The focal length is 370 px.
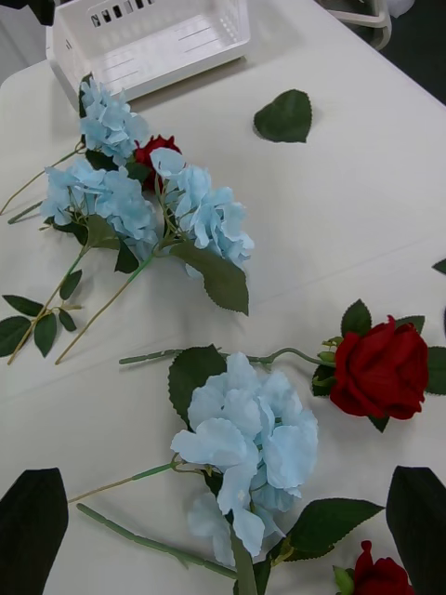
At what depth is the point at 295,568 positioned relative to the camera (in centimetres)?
29.2

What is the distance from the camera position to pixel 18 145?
727mm

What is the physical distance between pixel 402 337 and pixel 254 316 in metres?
0.16

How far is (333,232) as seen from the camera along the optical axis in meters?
0.45

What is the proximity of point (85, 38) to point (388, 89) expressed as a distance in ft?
2.13

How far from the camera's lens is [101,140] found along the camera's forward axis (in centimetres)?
46.6

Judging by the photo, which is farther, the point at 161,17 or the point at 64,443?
the point at 161,17

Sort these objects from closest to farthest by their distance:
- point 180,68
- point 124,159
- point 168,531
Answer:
point 168,531, point 124,159, point 180,68

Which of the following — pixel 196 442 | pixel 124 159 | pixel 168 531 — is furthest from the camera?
pixel 124 159

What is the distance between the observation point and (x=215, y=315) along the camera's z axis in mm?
426

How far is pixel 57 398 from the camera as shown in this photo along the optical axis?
1.379 feet

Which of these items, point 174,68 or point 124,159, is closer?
point 124,159

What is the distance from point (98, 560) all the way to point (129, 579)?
0.04 meters

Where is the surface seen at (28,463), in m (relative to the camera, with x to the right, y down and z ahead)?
(-0.204, 0.177, 0.389)

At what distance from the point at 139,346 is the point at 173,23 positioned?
0.77 metres

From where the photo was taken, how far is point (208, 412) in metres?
0.28

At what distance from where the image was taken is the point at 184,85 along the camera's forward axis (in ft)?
2.27

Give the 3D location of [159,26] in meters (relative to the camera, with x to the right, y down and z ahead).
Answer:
(-0.131, -0.608, 0.806)

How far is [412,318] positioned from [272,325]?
5.40 inches

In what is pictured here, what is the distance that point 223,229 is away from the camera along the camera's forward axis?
35.8cm

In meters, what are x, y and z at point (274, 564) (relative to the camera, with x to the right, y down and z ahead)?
(0.045, 0.210, 0.285)

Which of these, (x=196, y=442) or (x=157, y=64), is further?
(x=157, y=64)

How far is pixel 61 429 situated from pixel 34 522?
1.153 feet
